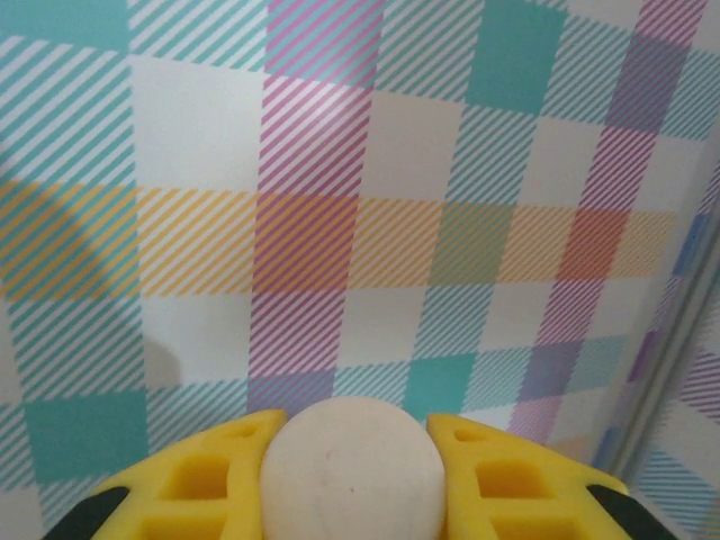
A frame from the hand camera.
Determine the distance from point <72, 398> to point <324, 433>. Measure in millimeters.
Approx. 365 mm.
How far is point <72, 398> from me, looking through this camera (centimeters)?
Approx. 35.7 cm.
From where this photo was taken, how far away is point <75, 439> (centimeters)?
Approx. 37.1 cm.
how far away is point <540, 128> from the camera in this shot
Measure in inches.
Approx. 16.9 in.
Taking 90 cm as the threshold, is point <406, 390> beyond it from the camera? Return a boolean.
False
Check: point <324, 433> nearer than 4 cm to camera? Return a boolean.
False
